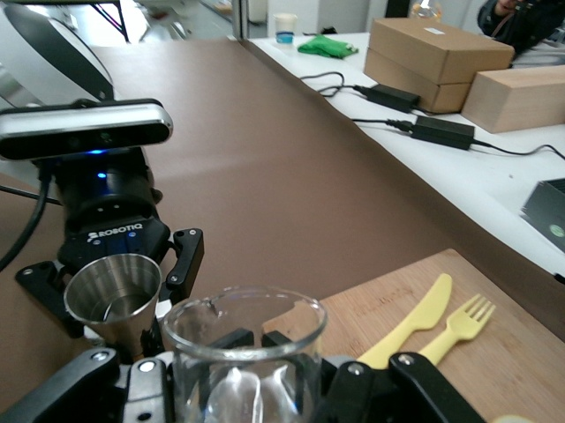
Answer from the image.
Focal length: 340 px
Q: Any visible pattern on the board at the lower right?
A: Yes, it has a light wood grain.
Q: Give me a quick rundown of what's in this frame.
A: A robot arm with a gripper is holding a metal cup over a brown-covered table, and a clear glass vessel sits between the near gripper's fingers. A wooden board with yellow utensils is at the lower right. Behind is a white surface with boxes, black power adapters, cables and a green item.
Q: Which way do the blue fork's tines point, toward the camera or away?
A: The fork is yellow, not blue, and its tines point away from the camera.
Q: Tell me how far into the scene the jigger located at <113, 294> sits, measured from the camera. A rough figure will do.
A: 0.20 m
